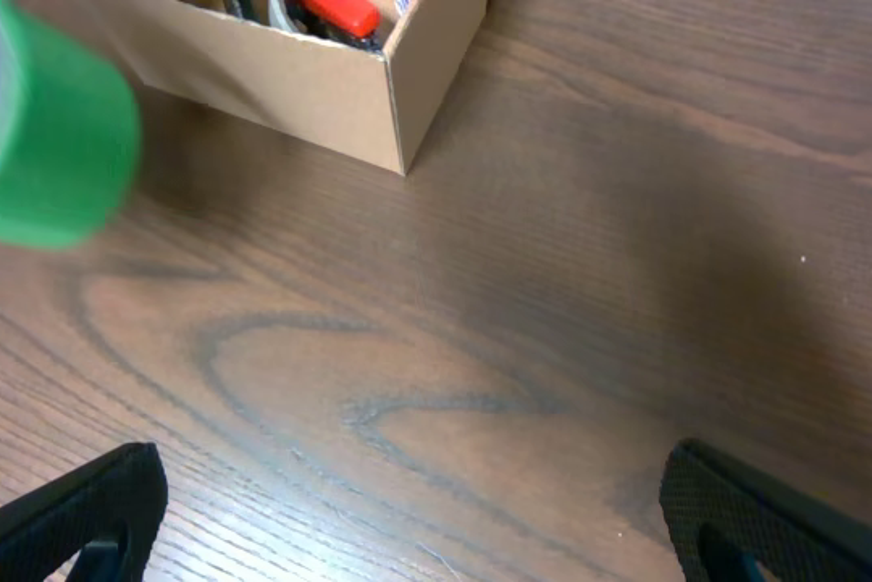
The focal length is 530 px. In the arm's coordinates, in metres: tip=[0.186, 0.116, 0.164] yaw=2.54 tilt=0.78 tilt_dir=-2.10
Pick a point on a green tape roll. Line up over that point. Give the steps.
Green tape roll: at (36, 180)
Where the gripper would land: (434, 479)
Offset right in the picture ≈ -0.138 m
Offset up in the picture ≈ 0.099 m
Picture right, in the arm's axes = (cos(yaw), sin(yaw)) = (cos(2.54), sin(2.54)) = (-0.824, 0.566)
Picture up, in the arm's axes = (-sin(yaw), cos(yaw)) = (-0.566, -0.824)
Move = offset right * picture right + offset up * picture up = -0.138 * (-0.824, 0.566) + 0.099 * (-0.566, -0.824) = (0.058, -0.160) m
New position = tip + move = (0.186, 0.116) + (0.058, -0.160) = (0.244, -0.044) m
Length of the move = sqrt(0.058^2 + (-0.160)^2) = 0.170 m
Already lined up (within 0.02 m)? 0.170 >= 0.02, so no
